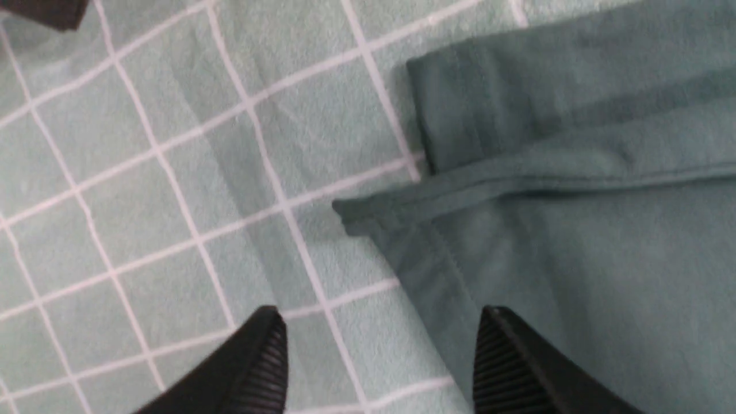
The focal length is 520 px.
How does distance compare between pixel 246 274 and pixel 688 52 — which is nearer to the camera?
pixel 688 52

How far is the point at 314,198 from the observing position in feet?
0.590

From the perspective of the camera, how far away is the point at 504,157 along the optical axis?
0.503 ft

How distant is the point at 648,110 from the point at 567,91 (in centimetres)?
2.1

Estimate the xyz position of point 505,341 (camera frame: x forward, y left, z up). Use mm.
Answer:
(97, -25, -24)

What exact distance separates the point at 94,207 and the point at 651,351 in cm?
21.0

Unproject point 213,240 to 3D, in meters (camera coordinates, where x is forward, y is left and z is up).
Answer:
(0.199, 0.060, -0.010)

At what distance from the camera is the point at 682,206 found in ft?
0.465

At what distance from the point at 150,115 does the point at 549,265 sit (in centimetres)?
15.4

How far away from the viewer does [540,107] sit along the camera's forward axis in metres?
0.148

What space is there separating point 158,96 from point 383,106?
0.292ft

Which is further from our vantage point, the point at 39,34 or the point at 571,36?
the point at 39,34

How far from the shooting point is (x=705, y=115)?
0.136 metres

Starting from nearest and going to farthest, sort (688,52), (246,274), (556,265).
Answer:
(688,52)
(556,265)
(246,274)

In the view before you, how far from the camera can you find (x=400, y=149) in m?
0.169

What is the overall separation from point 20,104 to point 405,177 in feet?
0.554

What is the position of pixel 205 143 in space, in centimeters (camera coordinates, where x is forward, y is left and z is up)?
(19.3, 6.1, 2.6)

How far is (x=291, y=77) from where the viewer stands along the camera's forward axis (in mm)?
176

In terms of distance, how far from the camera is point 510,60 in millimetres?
151

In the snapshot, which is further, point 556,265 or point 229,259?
point 229,259

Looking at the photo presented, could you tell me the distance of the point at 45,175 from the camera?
0.220 metres

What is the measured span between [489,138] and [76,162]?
6.57 inches

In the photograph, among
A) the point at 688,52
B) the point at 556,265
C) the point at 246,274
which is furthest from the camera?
the point at 246,274
